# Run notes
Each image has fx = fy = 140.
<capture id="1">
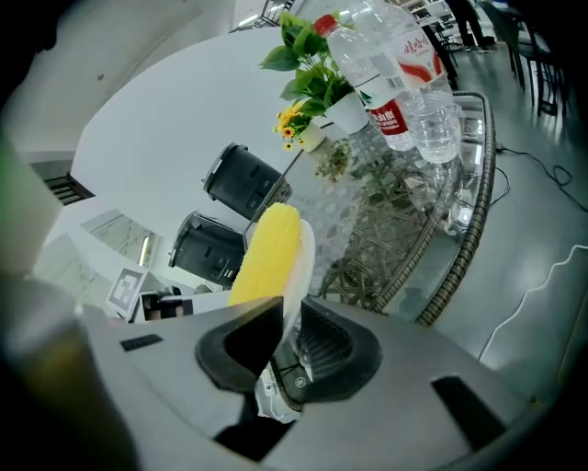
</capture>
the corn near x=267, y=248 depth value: 13.3 cm
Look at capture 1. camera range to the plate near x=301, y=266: 12.6 cm
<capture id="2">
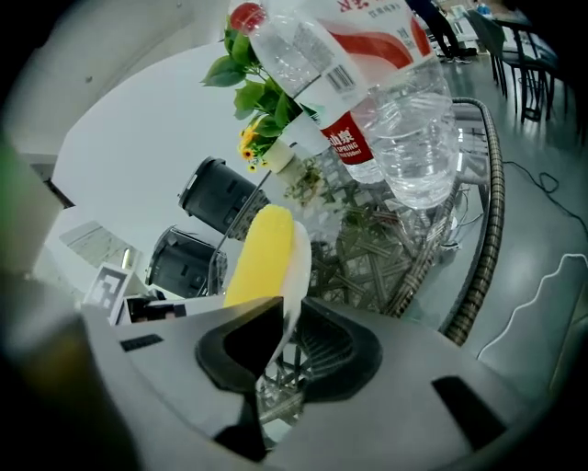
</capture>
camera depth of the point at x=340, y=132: 10.7 cm
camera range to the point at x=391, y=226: 12.2 cm
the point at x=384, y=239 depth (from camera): 12.3 cm
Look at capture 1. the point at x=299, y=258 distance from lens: 13.0 cm
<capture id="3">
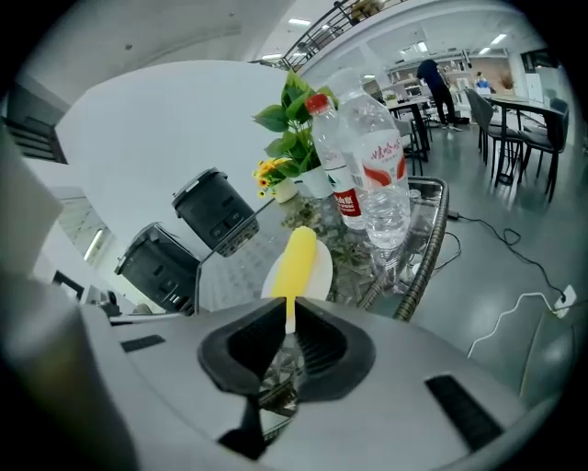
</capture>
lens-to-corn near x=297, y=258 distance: 21.2 cm
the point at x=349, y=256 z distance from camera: 23.2 cm
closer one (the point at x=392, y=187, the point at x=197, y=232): The point at x=392, y=187
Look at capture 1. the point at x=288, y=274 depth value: 12.6 cm
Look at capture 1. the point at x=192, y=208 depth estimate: 155.8 cm
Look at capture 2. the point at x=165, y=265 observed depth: 99.1 cm
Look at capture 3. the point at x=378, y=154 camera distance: 10.8 cm
